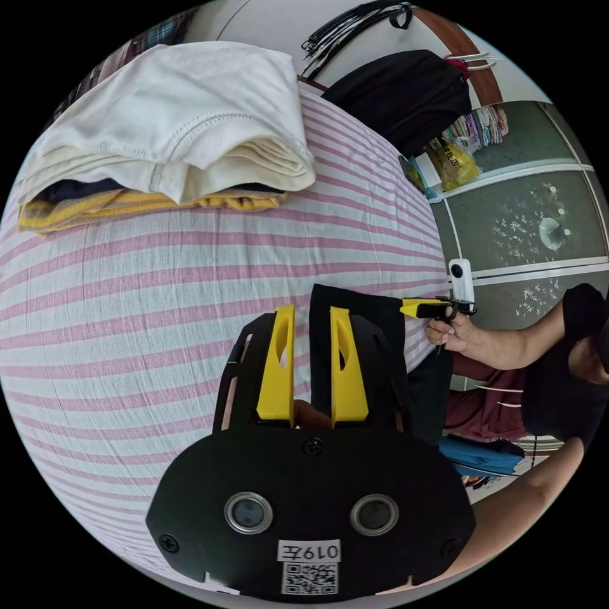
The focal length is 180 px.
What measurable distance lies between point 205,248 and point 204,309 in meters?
0.071

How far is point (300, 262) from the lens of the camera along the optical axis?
259 mm

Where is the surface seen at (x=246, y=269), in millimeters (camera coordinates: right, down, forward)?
(-76, -49, 214)

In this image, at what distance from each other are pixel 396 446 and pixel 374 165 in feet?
1.846

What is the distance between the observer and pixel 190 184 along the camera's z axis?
0.110m

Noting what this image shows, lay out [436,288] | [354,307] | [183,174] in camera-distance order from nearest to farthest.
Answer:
[183,174] < [354,307] < [436,288]

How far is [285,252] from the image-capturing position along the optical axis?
24.5cm

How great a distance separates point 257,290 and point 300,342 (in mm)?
95

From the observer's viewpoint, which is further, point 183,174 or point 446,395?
point 446,395

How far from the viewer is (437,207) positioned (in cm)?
172.7

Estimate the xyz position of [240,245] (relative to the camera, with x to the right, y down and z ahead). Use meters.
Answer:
(-0.084, -0.080, 0.210)

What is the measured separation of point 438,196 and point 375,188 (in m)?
2.234

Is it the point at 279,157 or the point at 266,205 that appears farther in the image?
the point at 266,205

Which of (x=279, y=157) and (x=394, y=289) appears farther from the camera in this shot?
(x=394, y=289)

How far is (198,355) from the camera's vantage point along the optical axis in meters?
0.181

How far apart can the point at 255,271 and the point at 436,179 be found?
2.312 m

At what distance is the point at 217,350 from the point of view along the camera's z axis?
19.4cm

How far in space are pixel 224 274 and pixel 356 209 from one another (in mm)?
285

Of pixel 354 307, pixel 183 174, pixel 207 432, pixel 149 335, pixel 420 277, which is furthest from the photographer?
pixel 420 277

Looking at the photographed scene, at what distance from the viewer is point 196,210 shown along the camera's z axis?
0.577 feet

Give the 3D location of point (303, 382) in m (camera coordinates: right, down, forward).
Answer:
(-0.005, 0.110, 0.258)

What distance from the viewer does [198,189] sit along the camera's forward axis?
0.392ft

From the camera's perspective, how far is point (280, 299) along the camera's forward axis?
0.240 m
